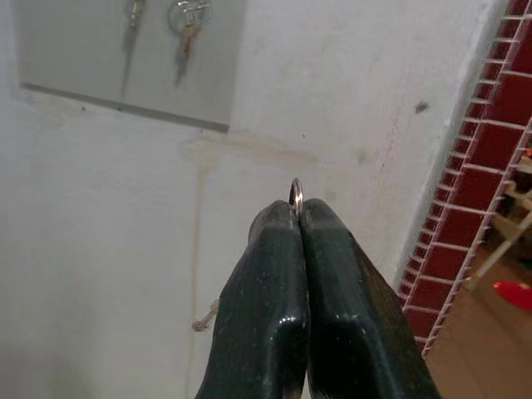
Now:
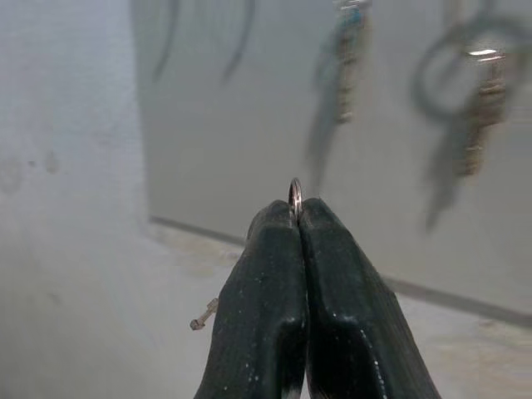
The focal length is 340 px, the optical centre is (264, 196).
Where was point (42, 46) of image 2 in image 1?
out of view
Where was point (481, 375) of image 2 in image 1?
[201, 156]
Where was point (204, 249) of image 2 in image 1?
[63, 105]
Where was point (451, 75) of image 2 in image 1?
[180, 15]
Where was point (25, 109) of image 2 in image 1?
out of view
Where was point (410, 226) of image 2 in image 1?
[169, 85]
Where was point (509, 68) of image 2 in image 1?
[198, 15]
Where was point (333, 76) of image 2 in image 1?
[133, 6]
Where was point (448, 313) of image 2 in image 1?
[187, 128]
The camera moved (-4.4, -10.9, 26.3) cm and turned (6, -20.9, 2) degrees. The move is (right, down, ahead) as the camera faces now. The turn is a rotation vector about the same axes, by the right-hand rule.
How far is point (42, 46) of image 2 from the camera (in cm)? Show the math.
Same point in image 1: out of view, so can't triangulate
Depth by eye ≈ 32.0 cm
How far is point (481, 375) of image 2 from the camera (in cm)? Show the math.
Same point in image 1: (201, 156)
Lens distortion: small
Without the rotation = (201, 156) rotated by (-6, 20.9, -2) degrees = (326, 192)
Disparity in y = 192 − 375 = -183 px
Pixels from centre = 192 − 196 = -4 px
Depth = (focal length × move down − pixels from centre × move ahead) ÷ disparity = (340 × (-10.9) − (-4) × 26.3) ÷ (-183) = (-3706 − (-105.2)) ÷ (-183) = -3600.8 ÷ (-183) = 19.7 cm
